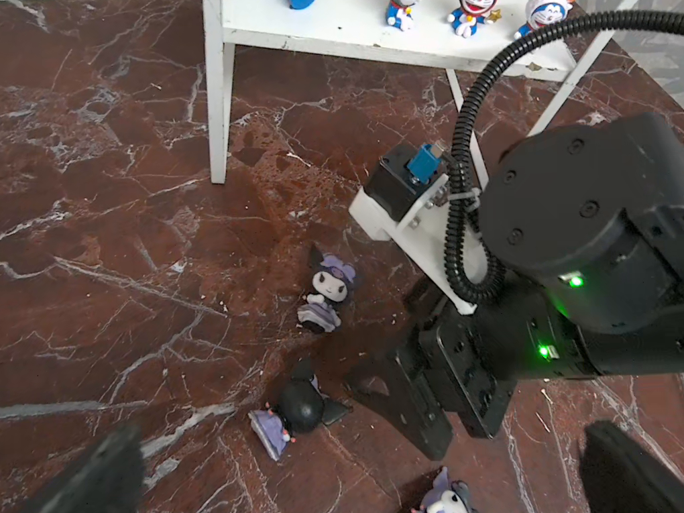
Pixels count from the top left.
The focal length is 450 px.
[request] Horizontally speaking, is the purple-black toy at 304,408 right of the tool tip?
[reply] No
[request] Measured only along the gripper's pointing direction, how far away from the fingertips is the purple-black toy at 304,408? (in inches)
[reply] It's 6.0 inches.
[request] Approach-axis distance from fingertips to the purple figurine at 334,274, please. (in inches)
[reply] Estimated 10.1 inches.
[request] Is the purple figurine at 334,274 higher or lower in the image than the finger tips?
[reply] The purple figurine at 334,274 is higher in the image.
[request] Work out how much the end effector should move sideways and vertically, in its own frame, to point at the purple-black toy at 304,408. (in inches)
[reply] Shift 1.4 inches to the left and 6.8 inches down.
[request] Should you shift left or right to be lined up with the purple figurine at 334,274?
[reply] That's left.
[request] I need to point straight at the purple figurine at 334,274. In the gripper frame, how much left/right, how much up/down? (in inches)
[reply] To center the purple figurine at 334,274 on the tool axis, the gripper moves 0.8 inches to the left and 5.8 inches down.
